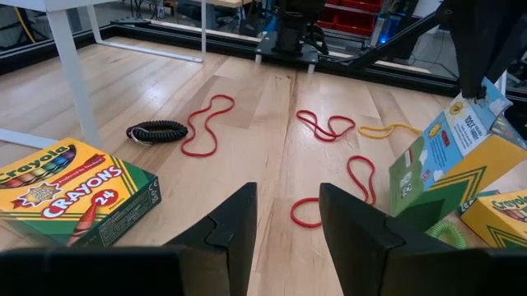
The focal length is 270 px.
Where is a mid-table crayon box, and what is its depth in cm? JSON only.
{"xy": [77, 196], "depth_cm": 17.6}
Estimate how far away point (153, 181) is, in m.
0.20
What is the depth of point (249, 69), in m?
0.50
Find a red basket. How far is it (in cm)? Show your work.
Location: (356, 23)
Opposite edges: (337, 20), (374, 26)
Apparent size = √((374 − 337)² + (26 − 20)²) = 37 px
Real size ≈ 48.6 cm
Depth = focal length × real size ÷ apparent size = 270 × 48.6 ÷ 37 = 354.6 cm
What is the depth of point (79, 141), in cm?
22.3
